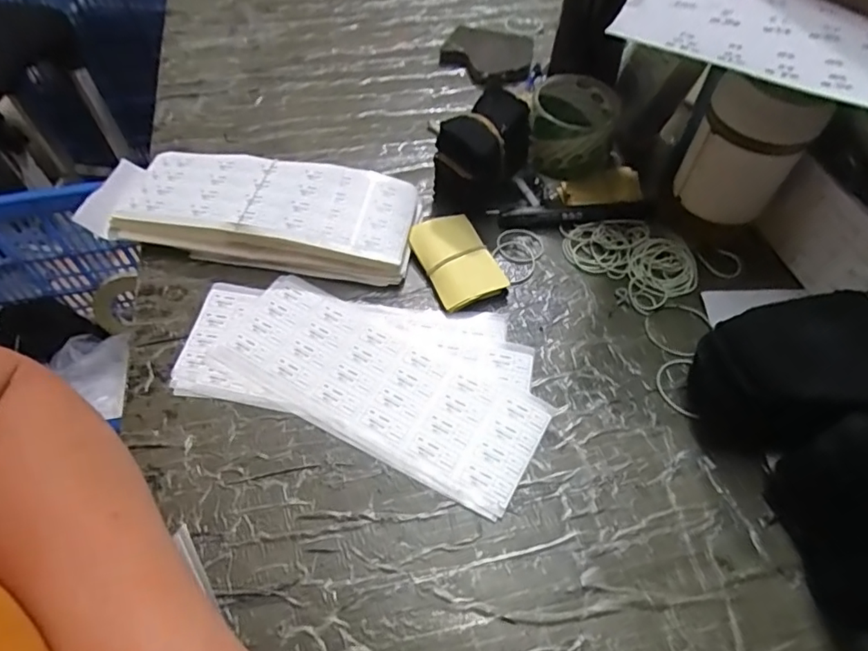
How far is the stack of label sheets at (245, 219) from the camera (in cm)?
51.4
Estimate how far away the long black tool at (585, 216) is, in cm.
53.1
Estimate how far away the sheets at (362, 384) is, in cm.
44.5
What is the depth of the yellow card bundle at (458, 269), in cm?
49.3
